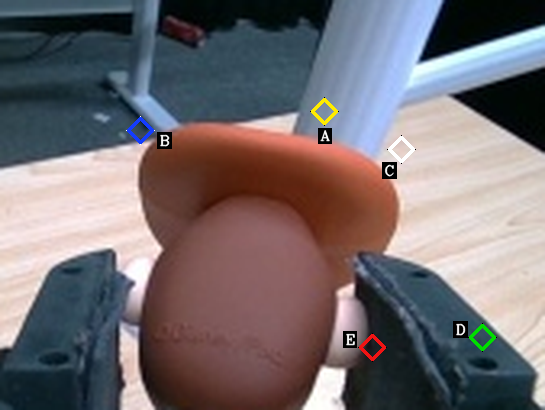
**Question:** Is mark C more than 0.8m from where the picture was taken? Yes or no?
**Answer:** No.

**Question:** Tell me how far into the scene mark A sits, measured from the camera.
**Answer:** 0.15m.

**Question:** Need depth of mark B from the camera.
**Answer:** 1.79m.

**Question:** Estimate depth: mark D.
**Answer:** 0.08m.

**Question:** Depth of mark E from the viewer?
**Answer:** 0.10m.

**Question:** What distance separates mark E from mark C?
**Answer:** 0.47m.

